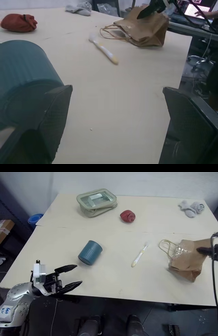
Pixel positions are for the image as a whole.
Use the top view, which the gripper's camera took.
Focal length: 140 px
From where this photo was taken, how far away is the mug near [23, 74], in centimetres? 12.1 centimetres or so.
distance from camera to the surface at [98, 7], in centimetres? I'd estimate 93.1 centimetres.
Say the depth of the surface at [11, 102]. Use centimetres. Roughly 11.5 centimetres.
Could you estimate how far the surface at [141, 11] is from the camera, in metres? Close to 0.458 metres.
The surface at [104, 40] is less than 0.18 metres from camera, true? No.
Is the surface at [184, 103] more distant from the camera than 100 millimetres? No.
